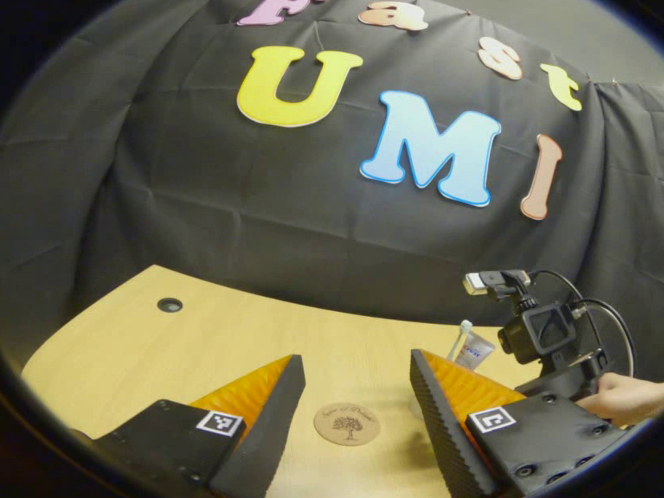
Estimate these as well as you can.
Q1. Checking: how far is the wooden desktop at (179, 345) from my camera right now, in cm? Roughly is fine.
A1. Estimated at 41 centimeters.

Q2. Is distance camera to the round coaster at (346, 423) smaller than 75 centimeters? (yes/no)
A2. yes

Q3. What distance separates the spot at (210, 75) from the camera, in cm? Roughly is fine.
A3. It's about 60 centimeters away.

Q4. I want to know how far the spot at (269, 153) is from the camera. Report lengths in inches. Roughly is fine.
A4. About 27 inches.

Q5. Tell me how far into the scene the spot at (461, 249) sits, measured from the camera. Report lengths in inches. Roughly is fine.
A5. I'd estimate 30 inches.

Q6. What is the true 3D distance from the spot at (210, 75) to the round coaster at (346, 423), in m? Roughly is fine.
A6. Roughly 1.10 meters.

